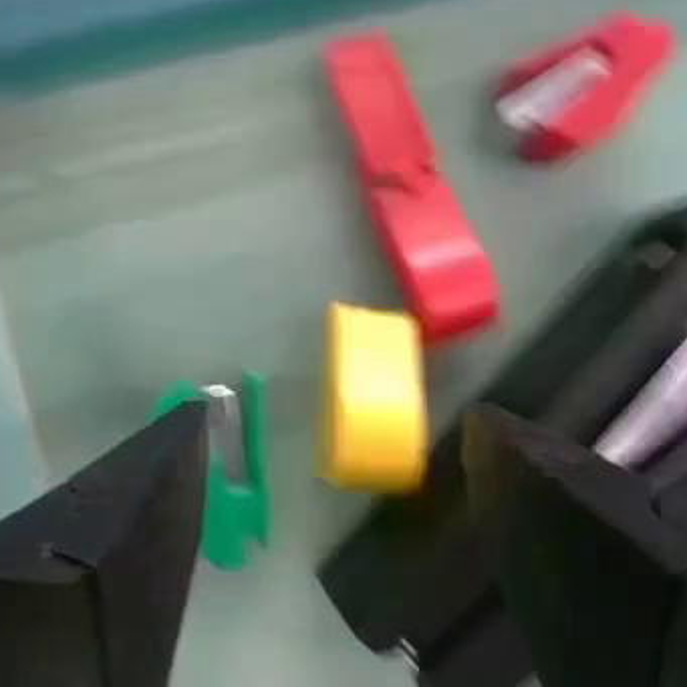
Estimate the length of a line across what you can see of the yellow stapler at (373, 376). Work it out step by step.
Physical size ≈ 3.8 cm
Endpoints: (373, 309), (373, 492)
Apparent size = 492 − 309 = 183 px
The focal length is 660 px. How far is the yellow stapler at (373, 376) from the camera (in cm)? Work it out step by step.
Depth = focal length × physical size ÷ apparent size = 660 × 3.8 ÷ 183 = 13.7 cm
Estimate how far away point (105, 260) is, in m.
0.15
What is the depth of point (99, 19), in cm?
13.5
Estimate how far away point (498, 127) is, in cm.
16.4
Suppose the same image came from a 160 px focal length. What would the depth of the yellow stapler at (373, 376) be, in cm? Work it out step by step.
Depth = focal length × physical size ÷ apparent size = 160 × 3.8 ÷ 183 = 3.3 cm
